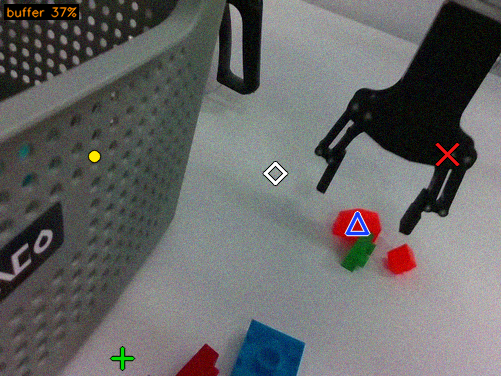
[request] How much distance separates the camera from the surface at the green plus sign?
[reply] The camera is separated from the surface at the green plus sign by 24.0cm.
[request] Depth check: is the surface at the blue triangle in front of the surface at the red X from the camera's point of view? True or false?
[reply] false
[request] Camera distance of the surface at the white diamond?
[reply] In this image, the depth of the surface at the white diamond is roughly 39.1cm.
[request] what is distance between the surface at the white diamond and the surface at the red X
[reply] The distance from the surface at the white diamond to the surface at the red X is 13.7cm.
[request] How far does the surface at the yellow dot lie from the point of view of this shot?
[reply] The distance between the lens and the surface at the yellow dot is 16.4cm.
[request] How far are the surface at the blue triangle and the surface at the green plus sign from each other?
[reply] The actual distance between the surface at the blue triangle and the surface at the green plus sign is close to 18.6cm.
